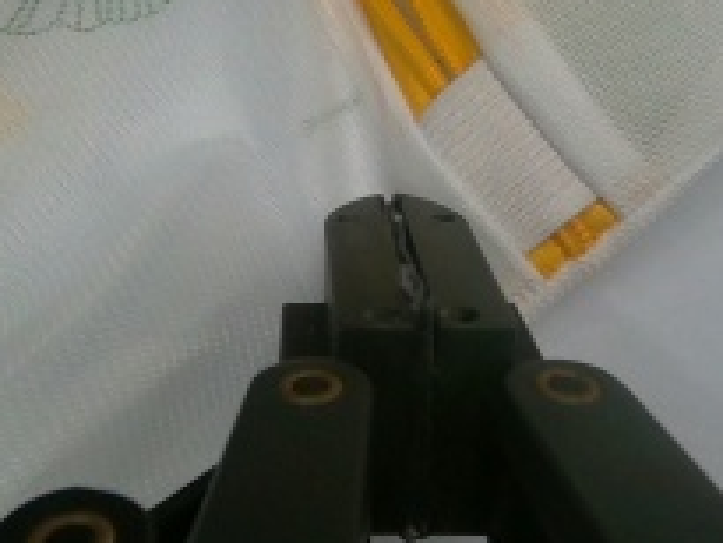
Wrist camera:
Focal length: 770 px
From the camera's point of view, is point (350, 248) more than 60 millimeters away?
Yes.
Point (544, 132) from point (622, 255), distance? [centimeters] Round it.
2
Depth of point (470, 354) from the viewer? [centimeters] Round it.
7
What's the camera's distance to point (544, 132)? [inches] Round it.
4
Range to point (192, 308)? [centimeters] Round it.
10
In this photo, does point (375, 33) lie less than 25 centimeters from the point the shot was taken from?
Yes.
